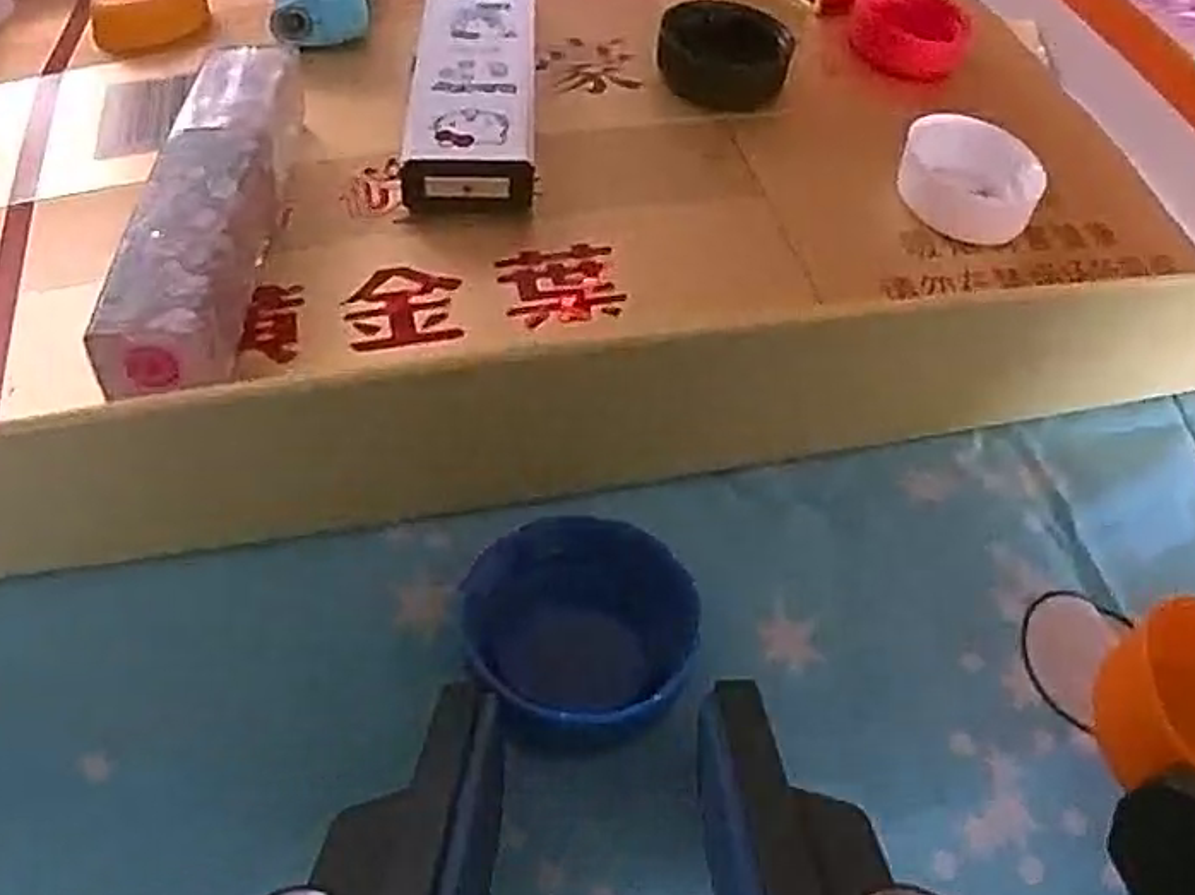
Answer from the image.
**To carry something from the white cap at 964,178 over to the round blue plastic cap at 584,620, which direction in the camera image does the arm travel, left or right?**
left

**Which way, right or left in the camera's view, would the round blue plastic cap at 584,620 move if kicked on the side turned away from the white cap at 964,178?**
right

